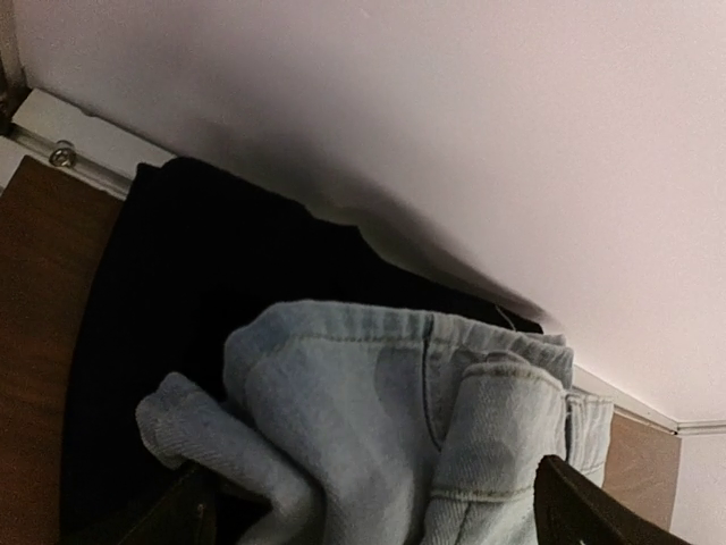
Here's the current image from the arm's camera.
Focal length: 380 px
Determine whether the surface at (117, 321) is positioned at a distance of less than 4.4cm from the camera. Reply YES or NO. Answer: NO
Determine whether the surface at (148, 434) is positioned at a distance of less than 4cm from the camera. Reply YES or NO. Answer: NO
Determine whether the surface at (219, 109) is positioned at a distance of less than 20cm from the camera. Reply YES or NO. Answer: YES
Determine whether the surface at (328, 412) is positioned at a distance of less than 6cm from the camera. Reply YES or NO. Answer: NO
